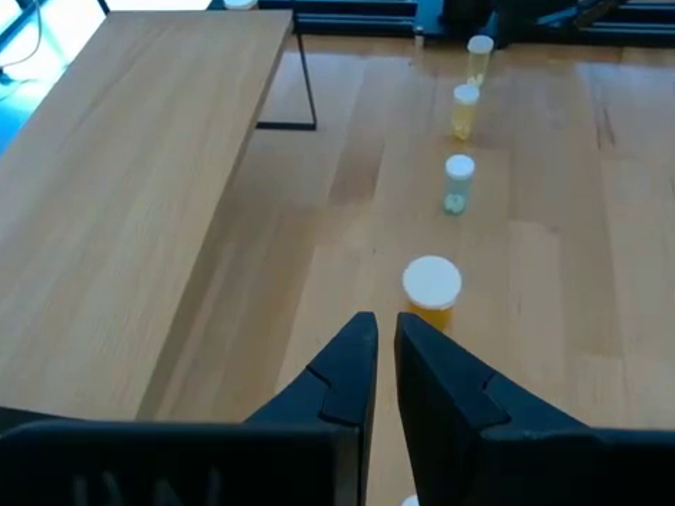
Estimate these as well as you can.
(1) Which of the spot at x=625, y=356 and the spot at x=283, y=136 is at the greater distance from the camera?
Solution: the spot at x=283, y=136
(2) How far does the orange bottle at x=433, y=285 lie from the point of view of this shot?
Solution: ~36.1 cm
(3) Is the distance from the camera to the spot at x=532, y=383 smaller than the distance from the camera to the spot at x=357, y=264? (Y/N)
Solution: Y
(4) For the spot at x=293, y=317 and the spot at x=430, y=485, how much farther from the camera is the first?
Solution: ~35.1 cm
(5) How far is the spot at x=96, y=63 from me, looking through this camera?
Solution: ~42.9 cm
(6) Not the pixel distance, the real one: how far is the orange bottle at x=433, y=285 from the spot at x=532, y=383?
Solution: ~11.7 cm
